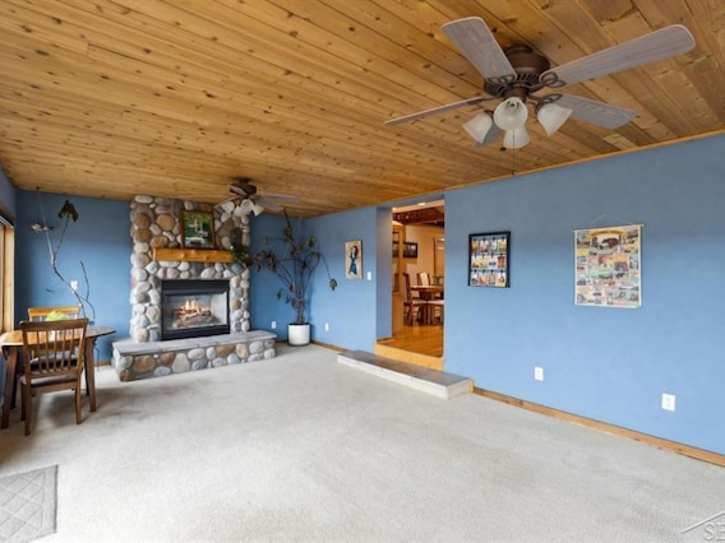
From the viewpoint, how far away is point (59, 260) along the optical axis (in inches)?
211

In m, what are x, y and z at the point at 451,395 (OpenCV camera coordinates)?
(0.96, 1.34, 4.23)

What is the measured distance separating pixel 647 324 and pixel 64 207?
6447 mm

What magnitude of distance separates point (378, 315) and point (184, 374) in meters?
2.80

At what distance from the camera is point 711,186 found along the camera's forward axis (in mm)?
2860

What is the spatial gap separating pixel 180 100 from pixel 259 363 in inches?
161

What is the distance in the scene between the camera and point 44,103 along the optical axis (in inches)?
98.0

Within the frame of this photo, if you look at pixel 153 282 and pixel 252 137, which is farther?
pixel 153 282

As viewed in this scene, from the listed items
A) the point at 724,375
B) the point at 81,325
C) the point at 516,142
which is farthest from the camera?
the point at 81,325

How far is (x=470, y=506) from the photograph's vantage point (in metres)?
2.27

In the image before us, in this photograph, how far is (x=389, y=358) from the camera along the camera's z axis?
5542 mm

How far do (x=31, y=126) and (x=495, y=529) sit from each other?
158 inches

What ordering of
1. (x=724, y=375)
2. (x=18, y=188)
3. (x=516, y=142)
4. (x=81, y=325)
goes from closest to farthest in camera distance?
(x=516, y=142) < (x=724, y=375) < (x=81, y=325) < (x=18, y=188)

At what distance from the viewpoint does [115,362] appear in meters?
5.35

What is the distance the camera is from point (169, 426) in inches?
136

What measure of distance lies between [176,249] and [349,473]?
14.6ft

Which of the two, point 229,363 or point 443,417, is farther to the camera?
point 229,363

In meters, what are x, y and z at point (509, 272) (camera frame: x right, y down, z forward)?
(1.55, 0.01, 4.12)

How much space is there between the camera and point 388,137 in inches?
119

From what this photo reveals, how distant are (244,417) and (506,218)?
3.30 m

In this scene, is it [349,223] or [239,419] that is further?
[349,223]

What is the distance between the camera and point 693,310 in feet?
9.68

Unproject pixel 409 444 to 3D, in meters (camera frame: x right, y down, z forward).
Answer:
(0.37, 1.36, 3.09)
